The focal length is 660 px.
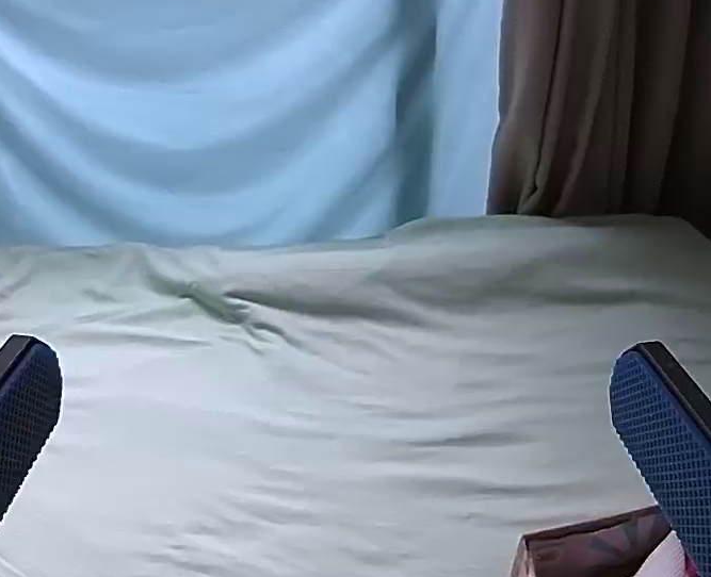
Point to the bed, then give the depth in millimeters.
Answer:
(232, 518), 629 millimeters

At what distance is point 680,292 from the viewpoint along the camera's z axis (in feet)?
2.847

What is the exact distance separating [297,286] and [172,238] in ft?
1.417

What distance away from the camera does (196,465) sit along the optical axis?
0.678 metres

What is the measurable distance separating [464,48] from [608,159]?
0.313 meters

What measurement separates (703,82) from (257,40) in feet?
2.476

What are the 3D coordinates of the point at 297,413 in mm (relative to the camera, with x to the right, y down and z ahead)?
(-64, 144, 742)

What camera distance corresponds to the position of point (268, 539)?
61.1 centimetres

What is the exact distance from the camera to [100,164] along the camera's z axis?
1114mm

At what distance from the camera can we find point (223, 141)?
1114 millimetres

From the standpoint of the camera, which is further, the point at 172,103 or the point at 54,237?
the point at 54,237

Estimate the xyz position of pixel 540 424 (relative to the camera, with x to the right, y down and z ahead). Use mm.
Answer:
(209, 160, 722)

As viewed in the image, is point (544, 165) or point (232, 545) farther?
point (544, 165)

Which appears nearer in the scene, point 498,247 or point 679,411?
point 679,411

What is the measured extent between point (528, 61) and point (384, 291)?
0.382 m

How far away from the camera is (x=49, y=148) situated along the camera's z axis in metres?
1.088

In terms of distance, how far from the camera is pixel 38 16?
0.950 metres

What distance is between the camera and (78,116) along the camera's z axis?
3.472ft
